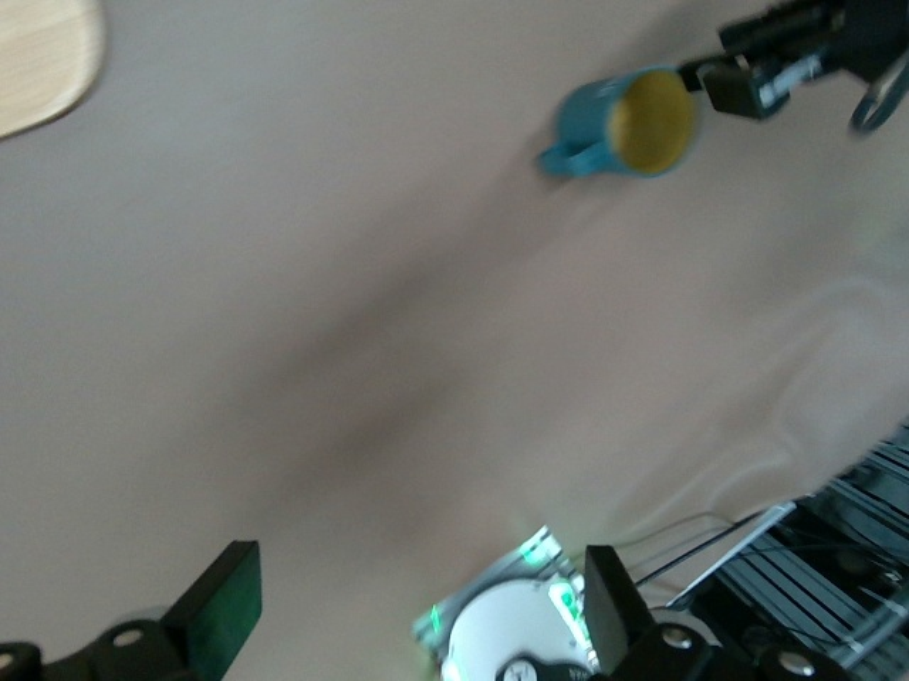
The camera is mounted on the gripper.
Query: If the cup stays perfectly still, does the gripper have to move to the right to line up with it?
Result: Yes.
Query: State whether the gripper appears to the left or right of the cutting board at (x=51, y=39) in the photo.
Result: Right.
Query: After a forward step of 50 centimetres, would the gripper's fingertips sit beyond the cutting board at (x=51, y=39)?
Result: Yes.
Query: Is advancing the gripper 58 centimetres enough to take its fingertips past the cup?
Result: Yes.
